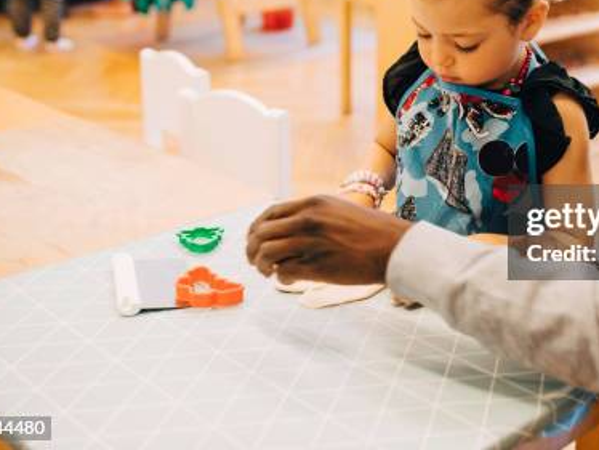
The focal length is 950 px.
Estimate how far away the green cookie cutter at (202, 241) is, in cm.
122.0
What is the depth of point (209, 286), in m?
1.07
